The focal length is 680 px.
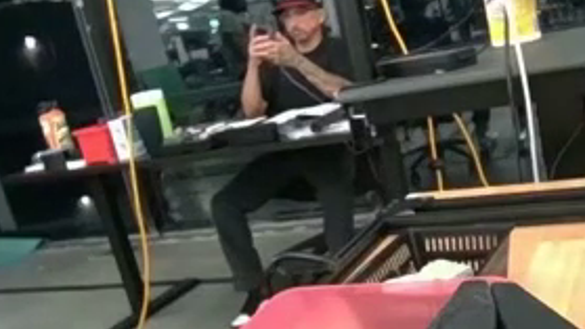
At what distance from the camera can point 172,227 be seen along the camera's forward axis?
4.083 metres

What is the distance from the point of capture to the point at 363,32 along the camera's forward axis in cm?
120.6

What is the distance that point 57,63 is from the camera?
13.266ft

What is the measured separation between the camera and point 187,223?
13.276 ft

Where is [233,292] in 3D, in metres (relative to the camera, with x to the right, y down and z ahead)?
(-0.248, 0.573, 3.094)

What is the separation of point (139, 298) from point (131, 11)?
5.628 ft

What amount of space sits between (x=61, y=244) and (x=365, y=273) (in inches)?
160.23

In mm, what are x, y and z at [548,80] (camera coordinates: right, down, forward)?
(387, -128, 986)

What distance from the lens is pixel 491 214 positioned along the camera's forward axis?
0.774m

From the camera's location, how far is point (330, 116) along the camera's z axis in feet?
7.036

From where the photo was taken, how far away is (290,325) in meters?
0.505

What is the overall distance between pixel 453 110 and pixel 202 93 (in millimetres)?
2857

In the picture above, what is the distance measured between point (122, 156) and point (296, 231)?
3.777 feet

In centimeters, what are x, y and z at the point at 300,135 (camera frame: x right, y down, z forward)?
(3.4, -8.7, 209.5)

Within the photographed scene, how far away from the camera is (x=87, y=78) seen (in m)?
3.984

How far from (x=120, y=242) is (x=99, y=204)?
0.585 feet

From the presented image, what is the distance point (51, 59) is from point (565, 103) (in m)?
3.555

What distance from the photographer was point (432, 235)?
653 millimetres
